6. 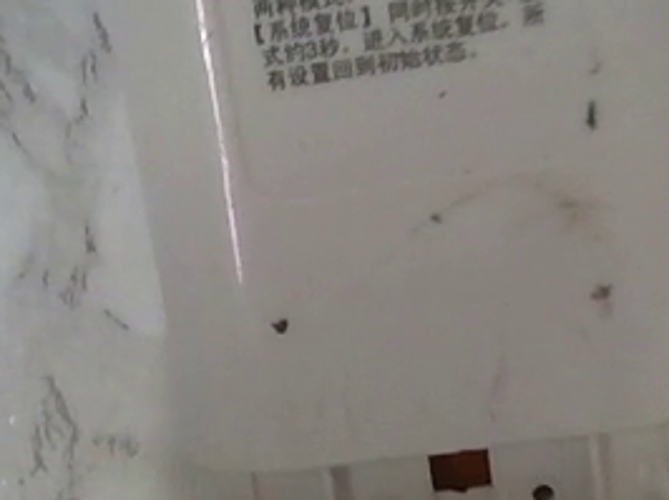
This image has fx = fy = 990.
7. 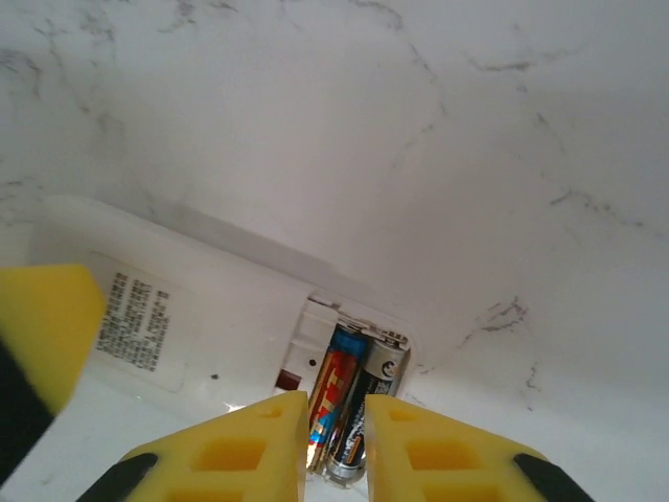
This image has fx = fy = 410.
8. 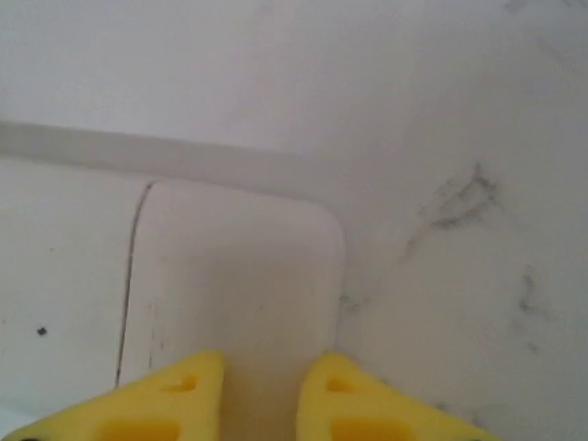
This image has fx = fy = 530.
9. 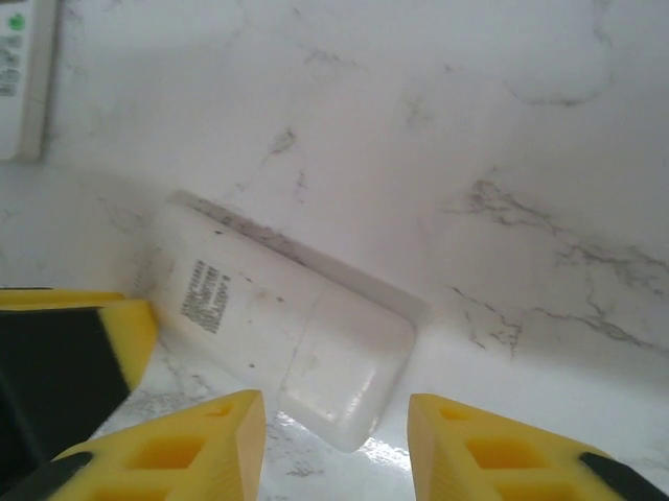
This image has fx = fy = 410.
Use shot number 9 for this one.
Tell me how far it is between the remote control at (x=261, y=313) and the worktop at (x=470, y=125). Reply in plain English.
Straight line: 10 cm.
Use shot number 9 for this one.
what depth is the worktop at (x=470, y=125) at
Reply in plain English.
15 cm.
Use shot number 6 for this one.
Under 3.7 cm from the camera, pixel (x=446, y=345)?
nope
